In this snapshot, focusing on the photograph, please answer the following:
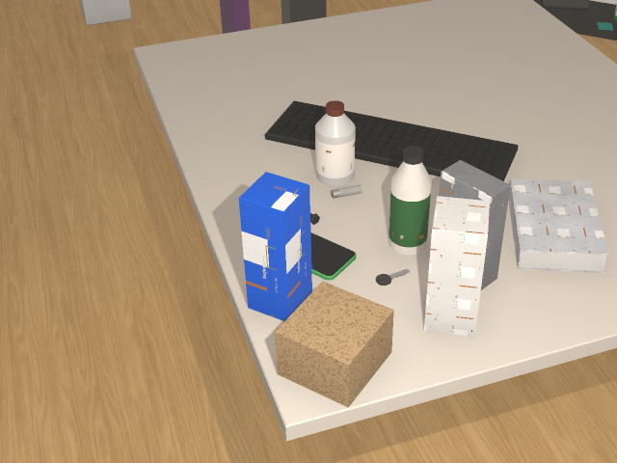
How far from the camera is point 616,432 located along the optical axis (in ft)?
6.308

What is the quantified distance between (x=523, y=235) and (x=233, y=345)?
995 mm

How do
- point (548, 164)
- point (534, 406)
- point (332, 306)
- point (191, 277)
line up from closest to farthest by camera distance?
point (332, 306) < point (548, 164) < point (534, 406) < point (191, 277)

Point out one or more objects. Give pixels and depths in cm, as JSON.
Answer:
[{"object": "bottle", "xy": [410, 204], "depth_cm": 130.6}, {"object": "book", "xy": [556, 226], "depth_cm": 135.6}, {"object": "key", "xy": [388, 278], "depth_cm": 131.9}]

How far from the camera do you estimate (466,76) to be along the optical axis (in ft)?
5.932

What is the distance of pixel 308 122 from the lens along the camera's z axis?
5.397 ft

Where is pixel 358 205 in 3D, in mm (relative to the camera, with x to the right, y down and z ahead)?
(81, -42, 1468)

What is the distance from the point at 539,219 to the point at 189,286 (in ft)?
3.861

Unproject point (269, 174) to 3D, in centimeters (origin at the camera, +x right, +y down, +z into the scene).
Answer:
(-5.2, -7.7, 120.1)

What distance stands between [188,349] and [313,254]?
2.887 feet

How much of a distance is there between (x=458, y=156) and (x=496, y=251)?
0.313 m

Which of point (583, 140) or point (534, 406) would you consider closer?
point (583, 140)

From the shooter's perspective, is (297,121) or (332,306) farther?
(297,121)

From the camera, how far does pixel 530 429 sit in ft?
6.347

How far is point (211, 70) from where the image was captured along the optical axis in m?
1.848

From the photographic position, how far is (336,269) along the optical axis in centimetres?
132.9

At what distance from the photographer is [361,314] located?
1149mm

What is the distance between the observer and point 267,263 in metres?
1.205
